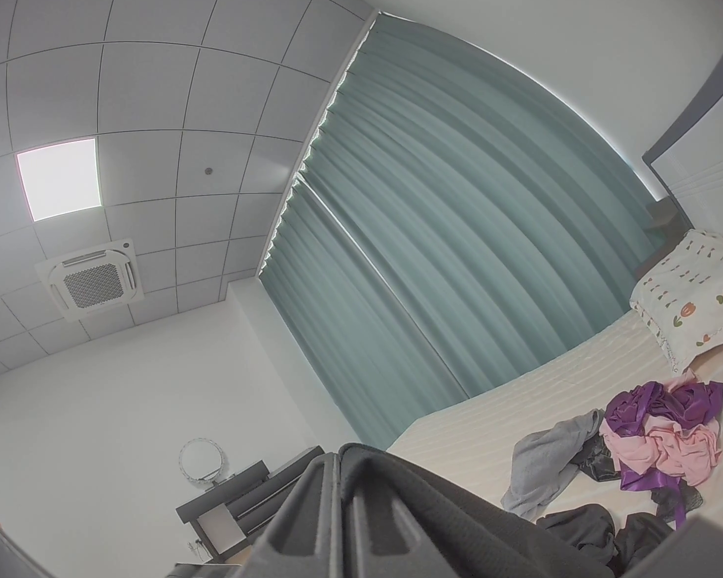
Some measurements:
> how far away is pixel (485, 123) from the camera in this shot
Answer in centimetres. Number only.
136
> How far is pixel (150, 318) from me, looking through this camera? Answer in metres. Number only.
2.58
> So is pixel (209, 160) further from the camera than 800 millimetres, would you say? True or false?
true
